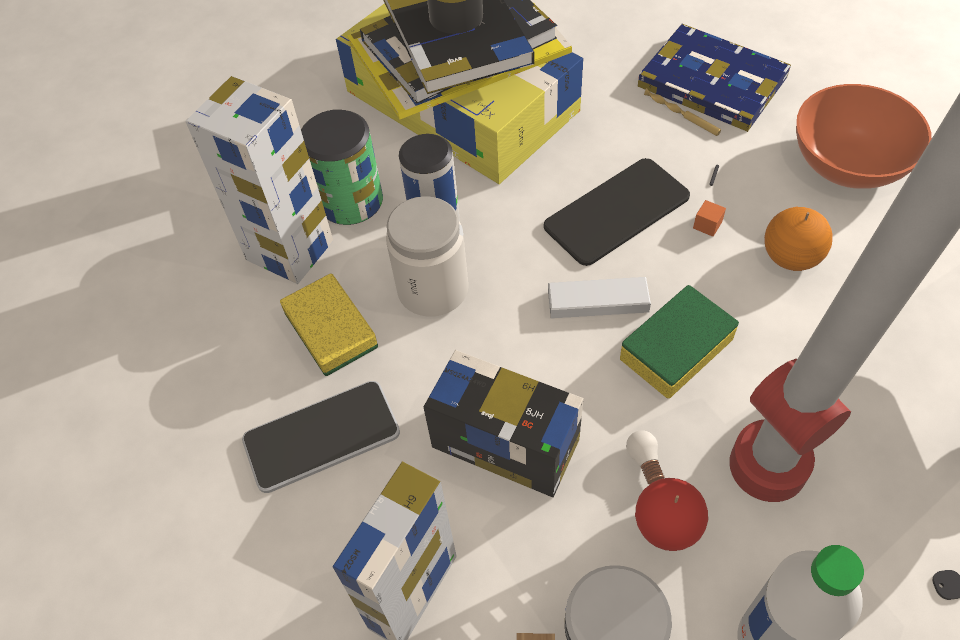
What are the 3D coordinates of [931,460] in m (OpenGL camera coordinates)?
(0.410, -0.128, -0.817)

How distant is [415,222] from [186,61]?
510 millimetres

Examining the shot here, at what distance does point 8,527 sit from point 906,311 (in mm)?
889

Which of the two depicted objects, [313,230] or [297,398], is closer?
[297,398]

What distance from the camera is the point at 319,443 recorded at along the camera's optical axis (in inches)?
33.38

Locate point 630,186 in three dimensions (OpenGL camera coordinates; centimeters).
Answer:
(16.8, 14.9, -100.5)

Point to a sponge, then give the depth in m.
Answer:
[329,324], 0.902 m

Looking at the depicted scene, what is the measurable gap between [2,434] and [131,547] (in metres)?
0.193

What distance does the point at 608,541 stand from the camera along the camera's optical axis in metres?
0.791

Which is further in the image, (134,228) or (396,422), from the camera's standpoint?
(134,228)

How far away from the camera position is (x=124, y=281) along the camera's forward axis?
97.6 centimetres

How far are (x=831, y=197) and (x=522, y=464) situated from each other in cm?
48.5

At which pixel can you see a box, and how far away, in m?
[262,176], 0.828 m

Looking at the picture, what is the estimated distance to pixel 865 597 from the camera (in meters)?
0.753

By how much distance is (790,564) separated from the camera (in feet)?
2.066

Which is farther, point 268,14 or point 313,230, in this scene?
point 268,14

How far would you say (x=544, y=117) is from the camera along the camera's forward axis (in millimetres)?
1023

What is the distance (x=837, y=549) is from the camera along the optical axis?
0.590m

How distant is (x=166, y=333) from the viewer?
3.070 feet
